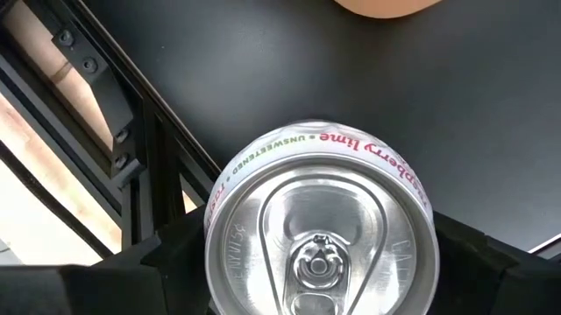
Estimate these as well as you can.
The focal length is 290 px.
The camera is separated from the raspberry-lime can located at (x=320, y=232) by seven centimetres.
